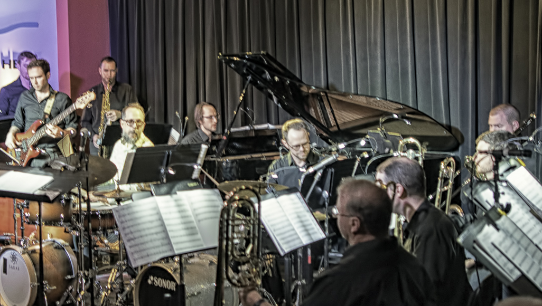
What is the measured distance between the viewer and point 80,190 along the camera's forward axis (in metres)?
6.63

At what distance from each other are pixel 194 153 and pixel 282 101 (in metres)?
0.73

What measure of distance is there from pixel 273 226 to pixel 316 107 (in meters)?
2.42

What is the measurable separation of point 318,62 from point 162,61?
2.62 m

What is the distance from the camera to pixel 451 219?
5.19m

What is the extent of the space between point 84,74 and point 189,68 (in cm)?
172

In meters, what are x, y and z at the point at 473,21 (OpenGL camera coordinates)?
(1.85, 1.20, -8.53)

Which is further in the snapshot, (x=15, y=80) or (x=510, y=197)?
(x=15, y=80)

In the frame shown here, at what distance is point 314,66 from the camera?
32.8 feet

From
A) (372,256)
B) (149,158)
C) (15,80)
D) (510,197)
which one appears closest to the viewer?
(372,256)

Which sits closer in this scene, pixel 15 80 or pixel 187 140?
pixel 187 140

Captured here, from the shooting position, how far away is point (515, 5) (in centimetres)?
825

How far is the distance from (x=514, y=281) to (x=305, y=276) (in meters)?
2.38

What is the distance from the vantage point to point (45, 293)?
6.49 m

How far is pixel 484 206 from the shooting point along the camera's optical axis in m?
5.06

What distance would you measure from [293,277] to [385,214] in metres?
3.04

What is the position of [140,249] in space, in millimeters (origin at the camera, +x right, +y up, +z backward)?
(-614, -457, -4378)

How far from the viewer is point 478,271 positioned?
505cm

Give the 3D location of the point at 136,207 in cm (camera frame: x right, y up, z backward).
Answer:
(-65, -27, -453)

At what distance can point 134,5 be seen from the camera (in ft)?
39.5

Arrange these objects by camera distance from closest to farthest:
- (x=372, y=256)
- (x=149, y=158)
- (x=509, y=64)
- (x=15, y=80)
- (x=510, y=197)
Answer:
(x=372, y=256)
(x=510, y=197)
(x=149, y=158)
(x=509, y=64)
(x=15, y=80)

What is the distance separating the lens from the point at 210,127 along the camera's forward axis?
9347 mm
